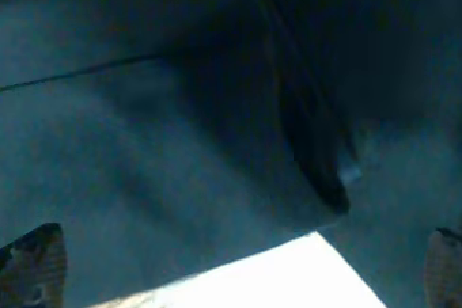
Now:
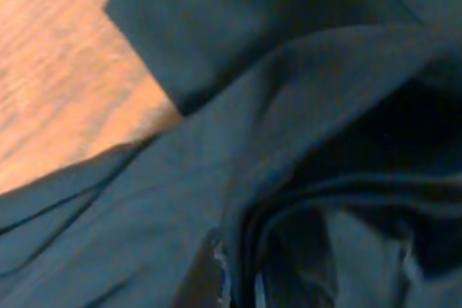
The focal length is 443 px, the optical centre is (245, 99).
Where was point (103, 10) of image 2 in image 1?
out of view
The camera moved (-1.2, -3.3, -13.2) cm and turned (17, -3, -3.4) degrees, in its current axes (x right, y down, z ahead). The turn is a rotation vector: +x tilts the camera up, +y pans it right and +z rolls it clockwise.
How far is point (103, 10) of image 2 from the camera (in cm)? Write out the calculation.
Match in image 1: out of view, so can't triangulate
Depth ~ 28.7 cm
